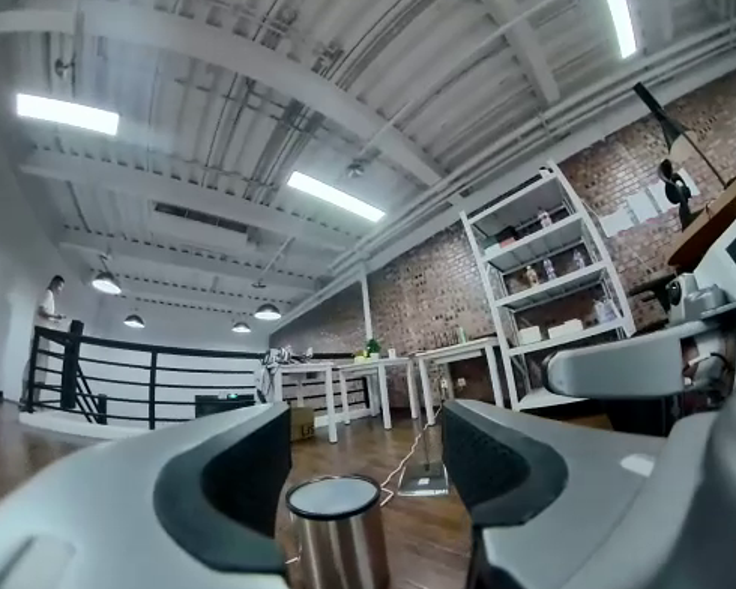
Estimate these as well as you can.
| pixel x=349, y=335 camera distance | 4.23 m |
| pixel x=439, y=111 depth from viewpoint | 1.95 m |
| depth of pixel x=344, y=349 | 4.27 m |
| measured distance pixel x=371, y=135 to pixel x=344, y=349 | 3.54 m |
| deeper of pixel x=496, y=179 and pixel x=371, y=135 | Pixel x=496, y=179 |
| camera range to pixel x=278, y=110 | 1.76 m |
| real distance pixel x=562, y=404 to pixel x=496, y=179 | 2.61 m |
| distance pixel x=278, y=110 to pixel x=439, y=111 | 1.65 m |
